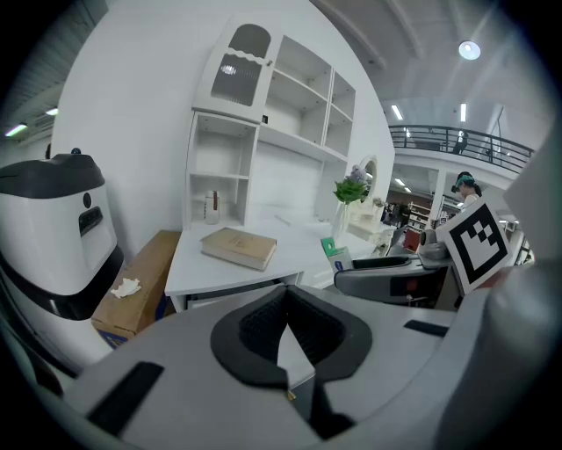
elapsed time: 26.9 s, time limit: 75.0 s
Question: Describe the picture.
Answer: A fisheye view past a dark gripper shows a white desk with shelves, holding a brown book-like object and a vase of flowers, with a robot-like white machine on the left and a large open room on the right.

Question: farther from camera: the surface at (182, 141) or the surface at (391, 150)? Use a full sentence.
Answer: Between the surface at (391, 150) and the surface at (182, 141), the one that lies farther from the camera is the surface at (391, 150).

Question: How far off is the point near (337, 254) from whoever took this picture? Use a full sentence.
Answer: Judging by eye, the point near (337, 254) is 15.4 cm from the camera.

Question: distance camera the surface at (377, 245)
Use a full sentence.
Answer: In this image, the depth of the surface at (377, 245) is roughly 129.9 cm.

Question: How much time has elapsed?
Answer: 26.9 s

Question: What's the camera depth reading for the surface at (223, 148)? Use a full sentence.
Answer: The surface at (223, 148) lies at roughly 67.1 cm from the camera.

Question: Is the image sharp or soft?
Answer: Somewhat soft, with fisheye distortion

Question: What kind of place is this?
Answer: A large indoor space with white furniture

